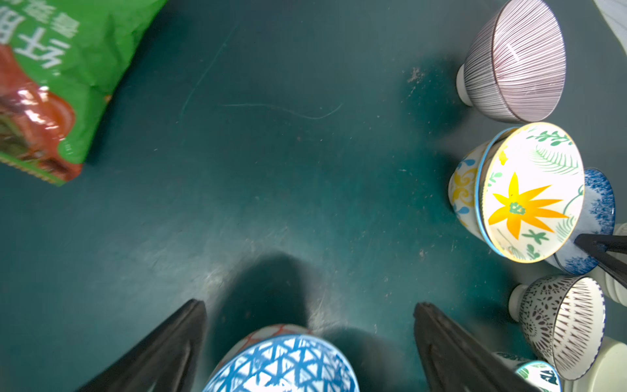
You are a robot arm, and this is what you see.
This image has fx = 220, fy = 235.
Q1. Give the straight-line distance between the yellow floral bowl @ (529, 193) and the tool tip. Use centimetres.
A1. about 27.7 centimeters

Q2. Aligning with the blue triangle-patterned bowl @ (281, 363). Lateral correction? Vertical correction, in centimetres?
A2. left: 2.0 centimeters / down: 7.2 centimeters

Q3. Give the depth of the blue triangle-patterned bowl @ (281, 363) relative to the camera. Use centimetres.
A3. about 14.5 centimeters

